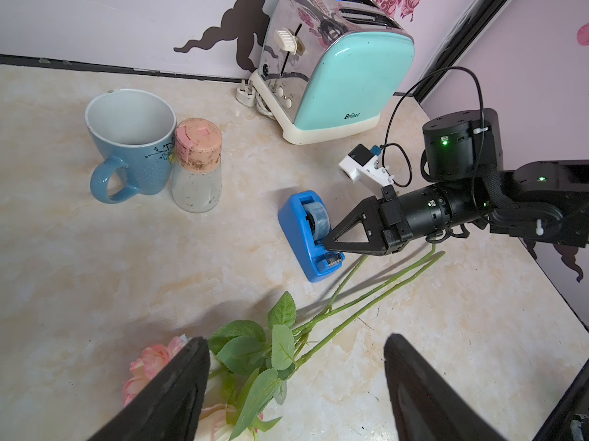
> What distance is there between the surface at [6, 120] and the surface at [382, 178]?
500 millimeters
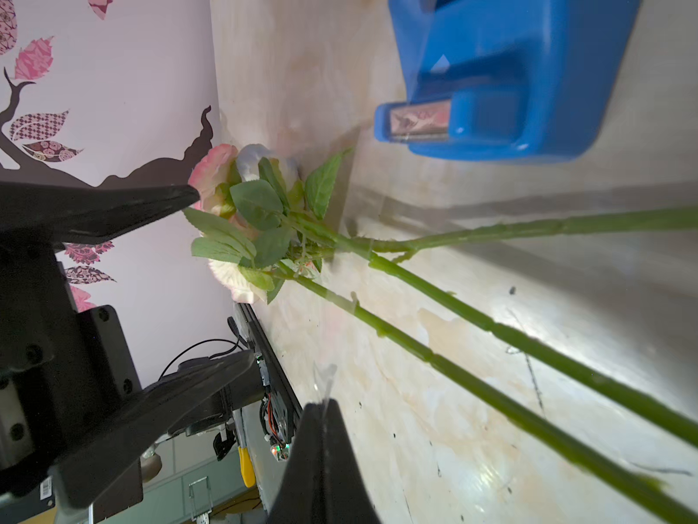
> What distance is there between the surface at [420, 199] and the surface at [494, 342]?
66 millimeters
